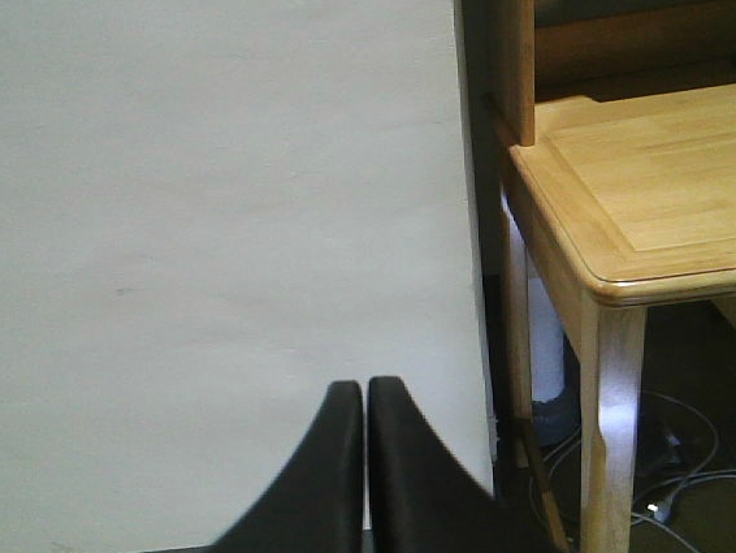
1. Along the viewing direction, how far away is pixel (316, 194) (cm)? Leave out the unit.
77.4
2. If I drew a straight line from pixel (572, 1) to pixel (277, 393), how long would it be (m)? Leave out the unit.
0.686
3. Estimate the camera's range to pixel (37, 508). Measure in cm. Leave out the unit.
105.0
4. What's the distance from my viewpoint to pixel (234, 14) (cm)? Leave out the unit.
66.7
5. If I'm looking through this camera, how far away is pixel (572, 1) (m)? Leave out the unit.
0.897
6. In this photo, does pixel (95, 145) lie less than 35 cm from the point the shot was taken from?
No
